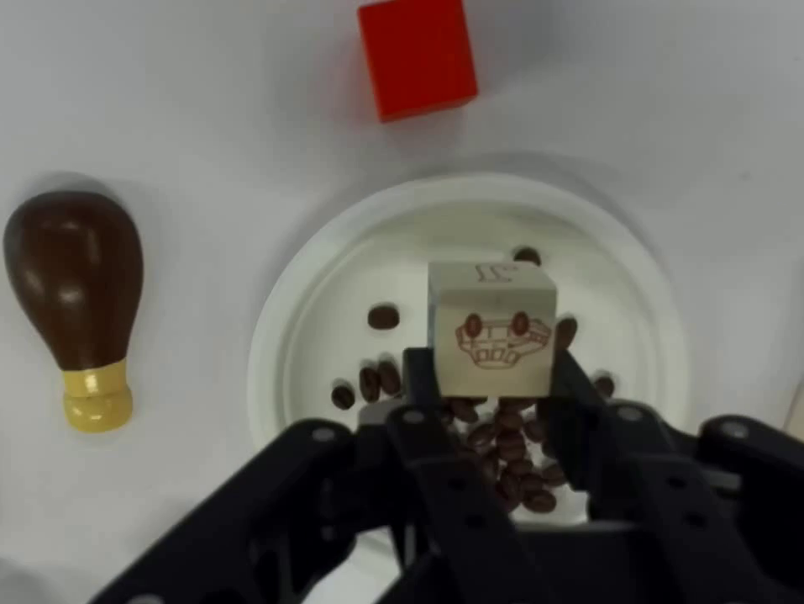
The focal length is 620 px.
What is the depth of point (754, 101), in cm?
19.7
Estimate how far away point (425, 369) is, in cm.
15.2
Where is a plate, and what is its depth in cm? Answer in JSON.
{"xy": [269, 362], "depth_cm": 21.3}
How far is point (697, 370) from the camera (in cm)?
22.0
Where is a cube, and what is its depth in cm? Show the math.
Location: (496, 336)
Opposite edges: (492, 262), (492, 398)
Apparent size = 398 - 262 = 136 px
True size ≈ 3.6 cm
Distance from the camera = focal length * true size / apparent size = 620 * 3.6 / 136 = 16.4 cm
